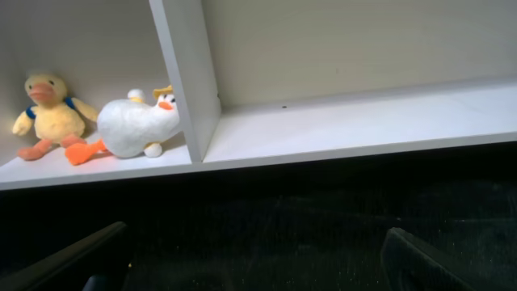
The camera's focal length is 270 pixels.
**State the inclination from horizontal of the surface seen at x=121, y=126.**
68 deg

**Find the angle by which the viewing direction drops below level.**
29 deg

